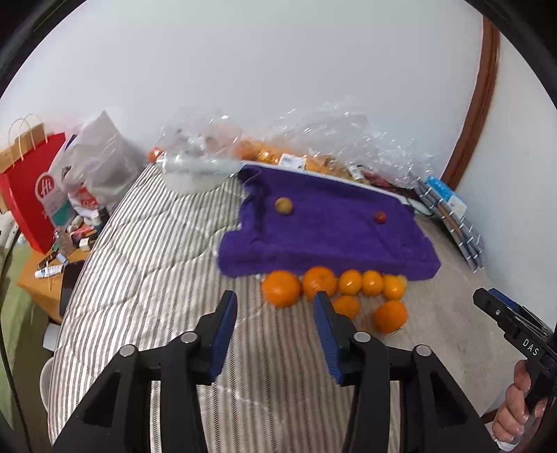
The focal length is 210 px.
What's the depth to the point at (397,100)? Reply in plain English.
The distance between the lens and the point at (397,100) is 444 mm.

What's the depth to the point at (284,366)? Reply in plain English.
The distance between the lens and the point at (284,366) is 181 mm.

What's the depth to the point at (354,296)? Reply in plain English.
The distance between the lens and the point at (354,296) is 259 mm.

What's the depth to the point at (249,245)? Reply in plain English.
The distance between the lens and the point at (249,245) is 235 mm.

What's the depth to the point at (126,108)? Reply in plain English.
The distance between the lens and the point at (126,108) is 378 mm.

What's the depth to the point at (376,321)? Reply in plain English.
The distance between the lens and the point at (376,321) is 222 mm.

